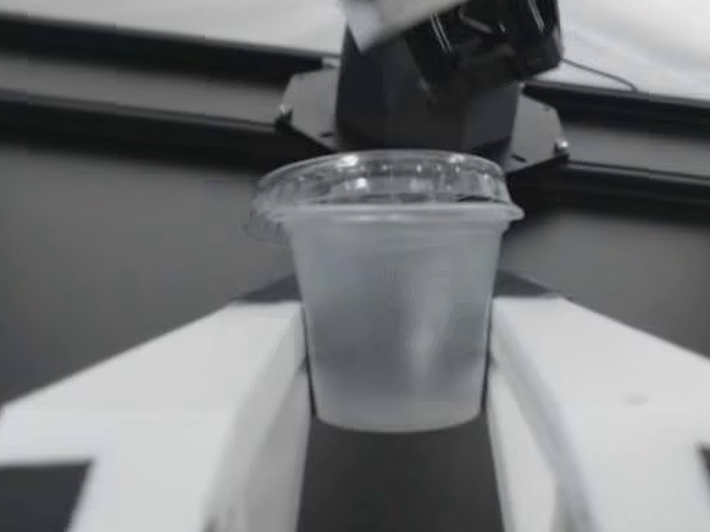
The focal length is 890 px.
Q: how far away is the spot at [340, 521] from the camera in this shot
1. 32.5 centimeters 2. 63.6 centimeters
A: 1
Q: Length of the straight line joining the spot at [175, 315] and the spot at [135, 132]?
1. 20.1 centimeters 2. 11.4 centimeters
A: 1
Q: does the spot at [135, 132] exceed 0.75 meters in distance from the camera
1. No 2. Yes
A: 1
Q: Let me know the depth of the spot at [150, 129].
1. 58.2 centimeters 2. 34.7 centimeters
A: 1
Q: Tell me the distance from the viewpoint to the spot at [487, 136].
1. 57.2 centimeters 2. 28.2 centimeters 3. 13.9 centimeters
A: 1
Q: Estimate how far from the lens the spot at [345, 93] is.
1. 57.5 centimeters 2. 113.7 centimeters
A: 1
